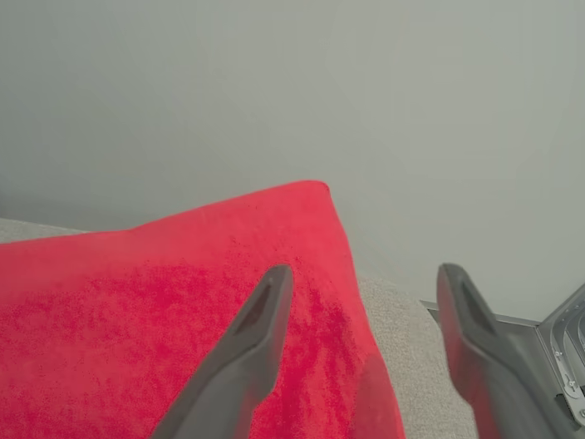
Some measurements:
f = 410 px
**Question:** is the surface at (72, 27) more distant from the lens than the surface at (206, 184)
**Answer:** No.

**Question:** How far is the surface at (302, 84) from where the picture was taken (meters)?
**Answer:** 0.464 metres.

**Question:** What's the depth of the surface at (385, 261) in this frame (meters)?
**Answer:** 0.647 metres.

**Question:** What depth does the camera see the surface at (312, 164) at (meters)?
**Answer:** 0.532 metres.

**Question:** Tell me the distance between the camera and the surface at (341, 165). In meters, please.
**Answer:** 0.530 metres.

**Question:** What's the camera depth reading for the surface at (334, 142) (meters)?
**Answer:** 0.509 metres.

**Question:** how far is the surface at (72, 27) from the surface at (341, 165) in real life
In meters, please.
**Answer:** 0.314 metres.

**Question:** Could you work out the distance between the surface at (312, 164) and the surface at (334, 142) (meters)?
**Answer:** 0.042 metres.

